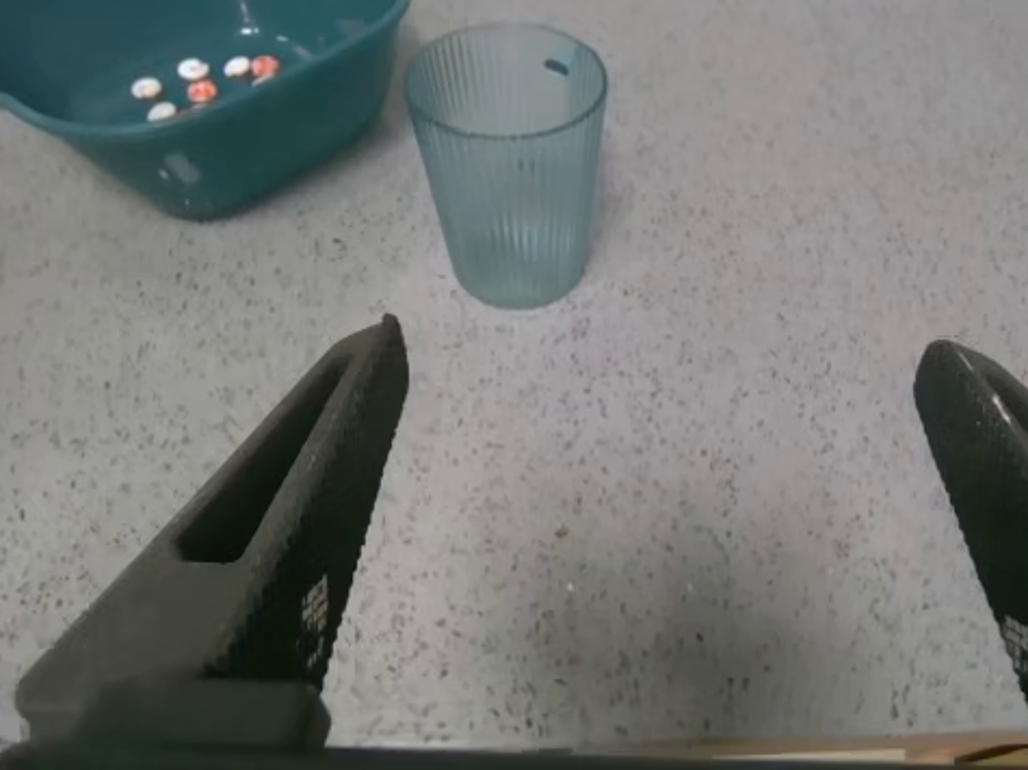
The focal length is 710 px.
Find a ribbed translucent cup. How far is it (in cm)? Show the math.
Pixel: (505, 78)
Opposite edges: (425, 165), (596, 165)
Size in the image = 596 - 425 = 171 px
Real size ≈ 7.2 cm
Distance = focal length × real size / size in the image = 710 × 7.2 / 171 = 29.9 cm
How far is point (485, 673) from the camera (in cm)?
26.0
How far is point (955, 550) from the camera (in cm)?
29.6
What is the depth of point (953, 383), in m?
0.112
